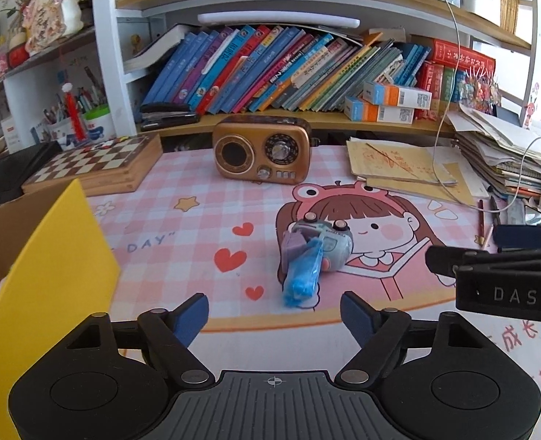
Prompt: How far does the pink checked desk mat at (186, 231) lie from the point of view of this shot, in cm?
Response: Somewhere near 31.8 cm.

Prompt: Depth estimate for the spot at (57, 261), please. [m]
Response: The spot at (57, 261) sits about 0.158 m away.

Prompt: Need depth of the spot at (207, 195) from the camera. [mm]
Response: That's 378 mm.

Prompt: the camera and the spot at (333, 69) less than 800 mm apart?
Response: Yes.

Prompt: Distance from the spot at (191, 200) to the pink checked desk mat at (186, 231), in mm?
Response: Best guess: 67 mm.

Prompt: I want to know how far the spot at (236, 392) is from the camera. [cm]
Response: Maybe 5.3 cm.

